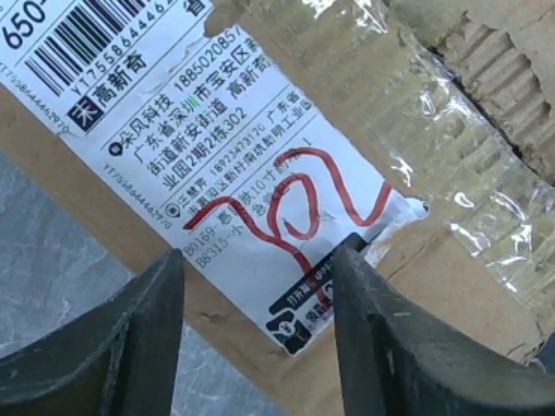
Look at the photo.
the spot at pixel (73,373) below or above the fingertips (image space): below
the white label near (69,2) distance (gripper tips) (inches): 3.0
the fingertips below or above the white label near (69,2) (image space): below
